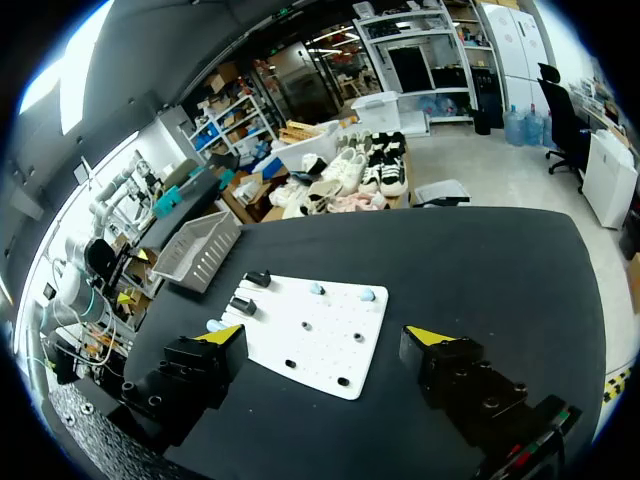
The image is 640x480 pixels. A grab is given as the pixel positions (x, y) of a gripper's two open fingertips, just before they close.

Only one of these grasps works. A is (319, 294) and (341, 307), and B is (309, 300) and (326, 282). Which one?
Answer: B

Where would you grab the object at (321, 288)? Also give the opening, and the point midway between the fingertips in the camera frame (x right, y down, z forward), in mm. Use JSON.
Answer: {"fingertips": [[314, 302], [322, 282]], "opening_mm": 35, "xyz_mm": [-9, 63, 320]}

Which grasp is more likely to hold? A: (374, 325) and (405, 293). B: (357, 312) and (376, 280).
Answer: B

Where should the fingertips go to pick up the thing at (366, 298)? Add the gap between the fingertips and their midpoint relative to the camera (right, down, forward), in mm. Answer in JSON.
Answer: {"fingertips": [[355, 303], [381, 290]], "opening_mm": 40, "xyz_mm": [61, 64, 283]}

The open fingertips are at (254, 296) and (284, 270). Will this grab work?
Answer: Yes

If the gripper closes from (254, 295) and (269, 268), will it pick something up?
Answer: Yes

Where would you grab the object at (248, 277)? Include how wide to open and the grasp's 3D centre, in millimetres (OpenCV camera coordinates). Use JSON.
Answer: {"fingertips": [[254, 296], [267, 268]], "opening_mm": 64, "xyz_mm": [-120, 59, 386]}

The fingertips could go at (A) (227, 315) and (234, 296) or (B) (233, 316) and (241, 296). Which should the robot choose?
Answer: B

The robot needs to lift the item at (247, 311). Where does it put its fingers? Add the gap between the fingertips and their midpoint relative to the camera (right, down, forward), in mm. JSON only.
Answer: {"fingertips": [[240, 320], [251, 297]], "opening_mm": 49, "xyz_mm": [-142, 105, 356]}

